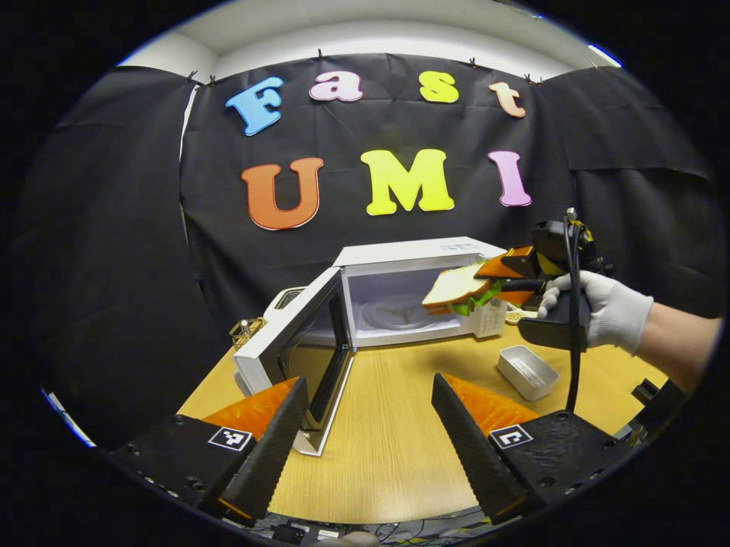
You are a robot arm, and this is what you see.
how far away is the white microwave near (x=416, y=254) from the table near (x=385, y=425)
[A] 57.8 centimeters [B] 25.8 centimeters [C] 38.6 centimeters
[C]

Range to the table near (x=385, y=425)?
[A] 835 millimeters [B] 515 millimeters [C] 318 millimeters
[C]

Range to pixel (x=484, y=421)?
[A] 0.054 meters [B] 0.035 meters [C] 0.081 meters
[C]

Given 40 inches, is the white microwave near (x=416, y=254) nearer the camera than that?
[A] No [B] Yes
[B]

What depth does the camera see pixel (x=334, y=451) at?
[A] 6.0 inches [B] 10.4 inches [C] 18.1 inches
[B]

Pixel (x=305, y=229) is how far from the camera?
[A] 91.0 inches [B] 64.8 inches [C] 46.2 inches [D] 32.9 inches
[D]

